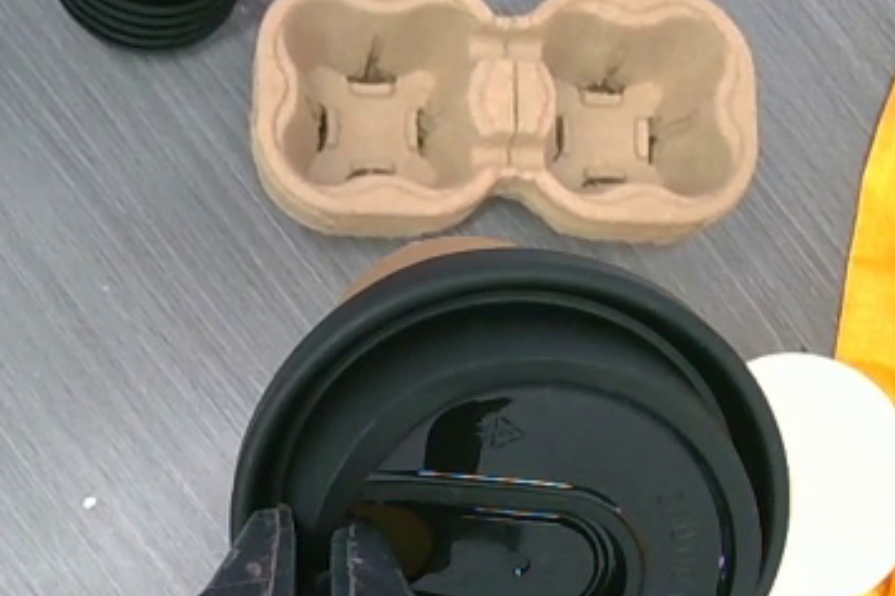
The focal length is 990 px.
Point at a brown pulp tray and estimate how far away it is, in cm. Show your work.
Position in the image: (416, 104)
Edges: (255, 100), (755, 109)
Span in pixels = sqrt((755 - 255)^2 + (109 - 100)^2) = 500 px
Physical span: about 21.3 cm
Distance = focal length * physical span / span in pixels = 990 * 21.3 / 500 = 42.2 cm
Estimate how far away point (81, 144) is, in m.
0.45
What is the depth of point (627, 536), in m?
0.14
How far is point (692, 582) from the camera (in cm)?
14.7
